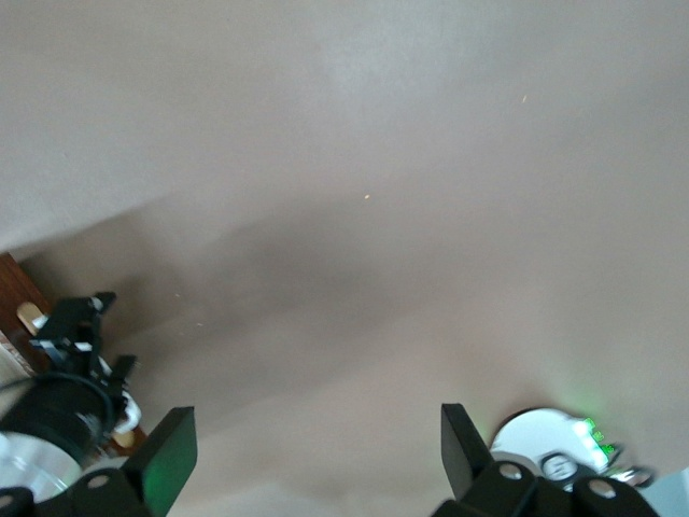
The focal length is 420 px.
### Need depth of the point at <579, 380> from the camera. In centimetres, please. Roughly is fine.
70 centimetres

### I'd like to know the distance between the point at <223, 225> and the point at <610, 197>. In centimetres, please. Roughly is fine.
56 centimetres

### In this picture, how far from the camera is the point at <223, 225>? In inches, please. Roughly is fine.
23 inches

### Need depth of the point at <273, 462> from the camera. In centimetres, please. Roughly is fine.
72 centimetres

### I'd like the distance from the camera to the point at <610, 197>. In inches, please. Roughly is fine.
24 inches

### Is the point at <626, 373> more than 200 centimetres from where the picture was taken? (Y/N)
N

